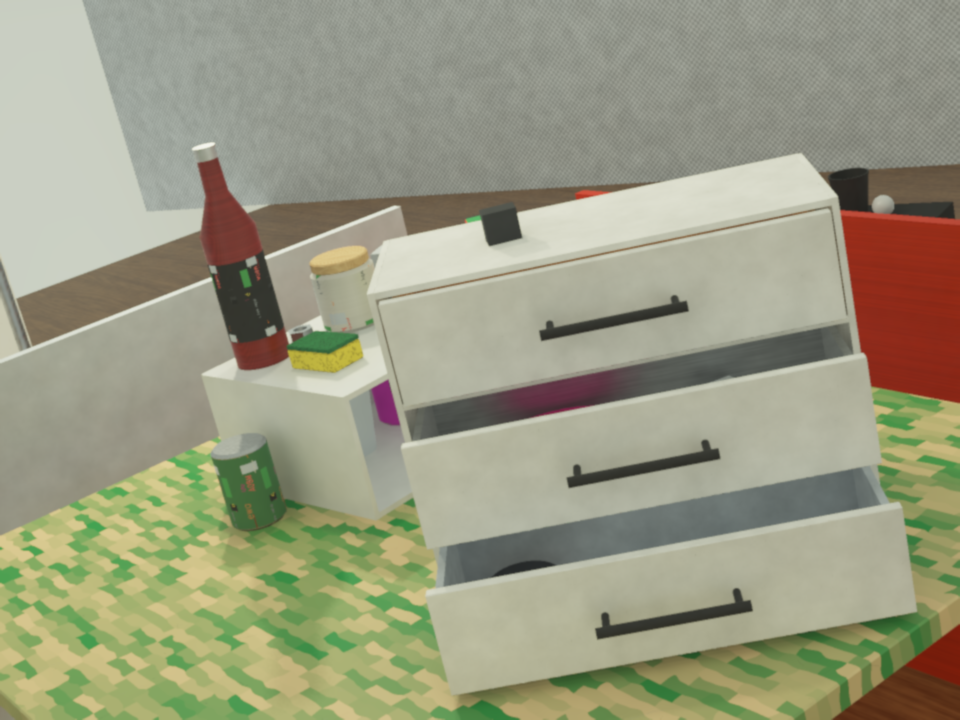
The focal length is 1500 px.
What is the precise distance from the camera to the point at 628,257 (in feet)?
4.798

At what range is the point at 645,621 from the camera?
4.537 ft

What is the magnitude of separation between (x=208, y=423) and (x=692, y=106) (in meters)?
3.467

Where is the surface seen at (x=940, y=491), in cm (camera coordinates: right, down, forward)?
(50.1, 14.3, 163.6)

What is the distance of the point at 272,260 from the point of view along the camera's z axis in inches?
101.46

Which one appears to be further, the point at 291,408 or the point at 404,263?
the point at 291,408

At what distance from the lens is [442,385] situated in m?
1.512

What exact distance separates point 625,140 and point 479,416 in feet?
14.138

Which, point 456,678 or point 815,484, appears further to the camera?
point 815,484

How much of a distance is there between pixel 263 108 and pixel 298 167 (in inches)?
12.13

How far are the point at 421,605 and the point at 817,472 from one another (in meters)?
0.471

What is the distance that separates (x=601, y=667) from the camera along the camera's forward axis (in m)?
1.437

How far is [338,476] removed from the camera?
75.29 inches

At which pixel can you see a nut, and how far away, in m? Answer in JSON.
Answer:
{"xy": [299, 332], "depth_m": 2.076}

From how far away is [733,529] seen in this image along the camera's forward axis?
1.608 metres

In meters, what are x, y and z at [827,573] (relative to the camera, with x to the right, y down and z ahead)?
(0.323, 0.198, 1.398)

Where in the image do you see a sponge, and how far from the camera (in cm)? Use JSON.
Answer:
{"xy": [325, 351], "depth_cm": 192.3}

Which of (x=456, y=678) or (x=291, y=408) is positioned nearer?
(x=456, y=678)

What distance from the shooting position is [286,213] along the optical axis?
22.237ft
